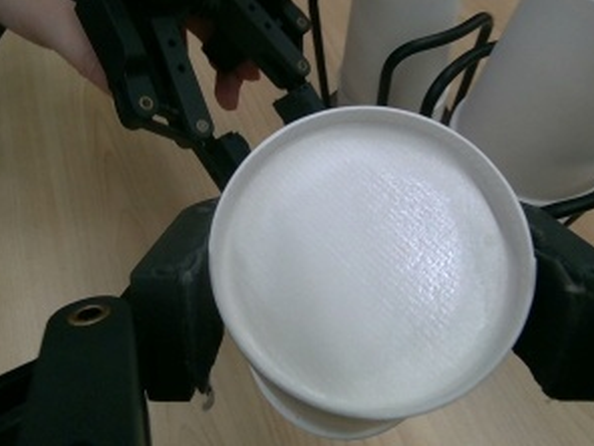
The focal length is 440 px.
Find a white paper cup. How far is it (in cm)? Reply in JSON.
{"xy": [372, 248], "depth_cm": 7.5}
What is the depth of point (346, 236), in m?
0.076
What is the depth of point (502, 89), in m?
0.173
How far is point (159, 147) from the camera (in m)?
0.351
